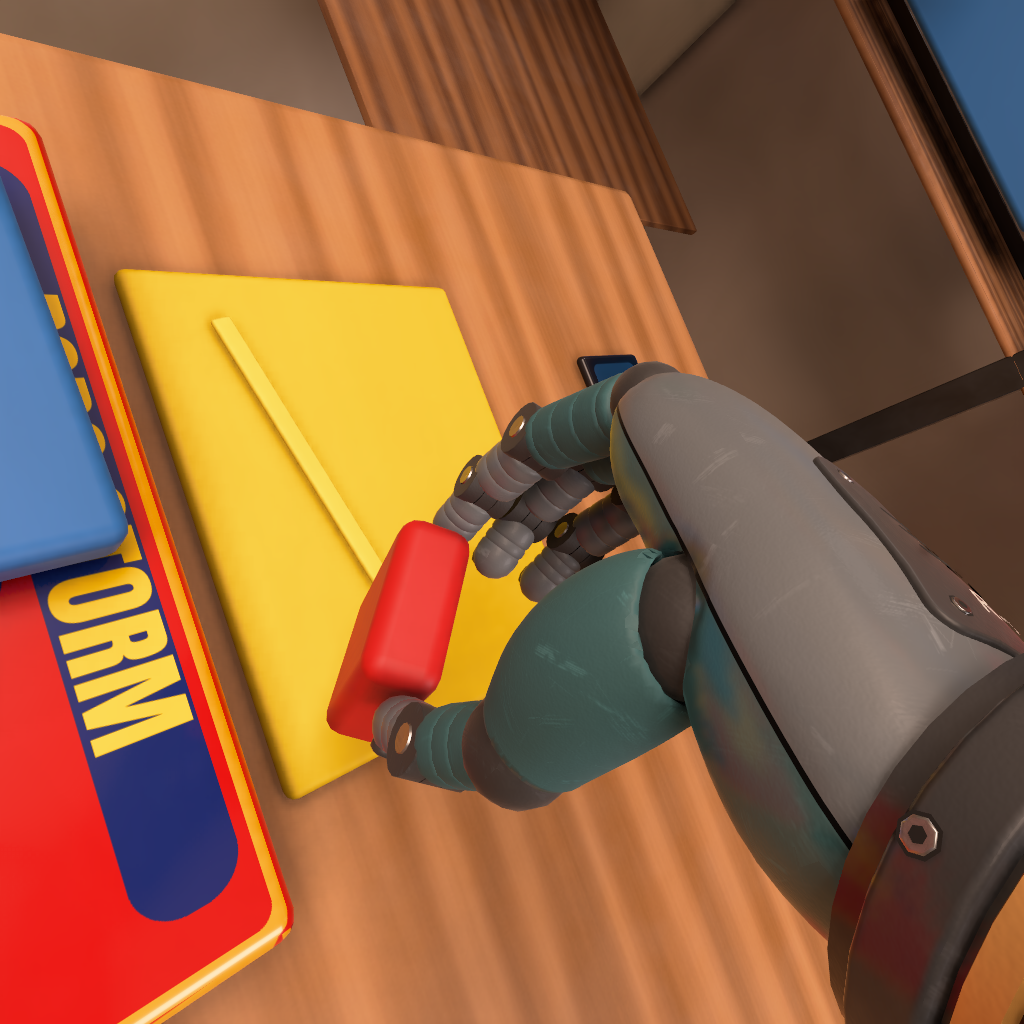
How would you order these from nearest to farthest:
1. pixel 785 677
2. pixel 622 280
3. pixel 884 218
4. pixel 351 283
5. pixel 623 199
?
pixel 785 677
pixel 351 283
pixel 622 280
pixel 623 199
pixel 884 218

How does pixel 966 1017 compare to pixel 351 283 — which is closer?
pixel 966 1017

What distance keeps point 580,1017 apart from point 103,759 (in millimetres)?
267

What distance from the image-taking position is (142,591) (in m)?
0.217

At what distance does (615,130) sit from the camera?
1008 millimetres

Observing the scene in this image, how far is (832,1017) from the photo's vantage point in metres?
0.449

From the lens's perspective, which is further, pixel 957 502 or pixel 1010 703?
pixel 957 502

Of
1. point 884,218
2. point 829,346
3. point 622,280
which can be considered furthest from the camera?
point 829,346

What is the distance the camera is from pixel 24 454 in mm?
189

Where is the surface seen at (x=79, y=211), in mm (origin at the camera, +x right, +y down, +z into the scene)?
(-192, -134, 302)

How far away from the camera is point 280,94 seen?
1.194m

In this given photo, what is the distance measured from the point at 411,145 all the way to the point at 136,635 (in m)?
0.389

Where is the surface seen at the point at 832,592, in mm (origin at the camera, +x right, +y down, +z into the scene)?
(38, 10, 81)

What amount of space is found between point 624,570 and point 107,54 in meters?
1.296

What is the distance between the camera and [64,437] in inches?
7.74

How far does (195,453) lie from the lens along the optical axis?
0.950 ft

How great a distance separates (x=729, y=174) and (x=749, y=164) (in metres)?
0.046

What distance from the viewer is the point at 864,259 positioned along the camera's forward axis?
131.5 centimetres

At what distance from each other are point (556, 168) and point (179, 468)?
0.737m

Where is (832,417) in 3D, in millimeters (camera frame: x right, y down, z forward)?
(665, -196, 1410)

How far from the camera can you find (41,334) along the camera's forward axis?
0.662 feet

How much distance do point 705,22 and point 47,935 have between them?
69.21 inches

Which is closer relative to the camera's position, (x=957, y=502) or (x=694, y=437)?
(x=694, y=437)
